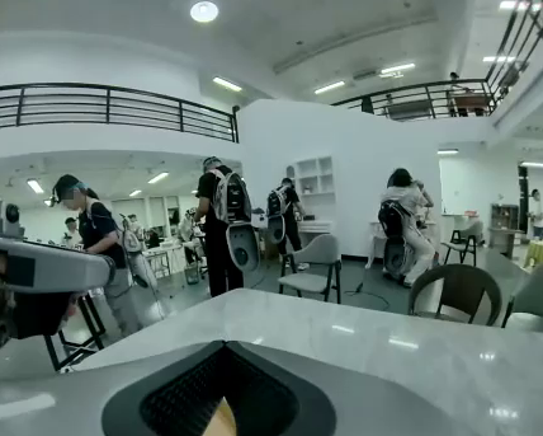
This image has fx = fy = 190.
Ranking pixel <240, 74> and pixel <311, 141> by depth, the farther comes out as pixel <240, 74>.
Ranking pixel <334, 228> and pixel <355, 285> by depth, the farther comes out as pixel <334, 228>.
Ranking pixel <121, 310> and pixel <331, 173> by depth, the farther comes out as pixel <331, 173>.
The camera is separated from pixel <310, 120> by 11.6 ft.
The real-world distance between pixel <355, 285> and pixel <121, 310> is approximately 8.7 ft.
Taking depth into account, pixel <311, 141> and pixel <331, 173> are 2.3 ft apart.
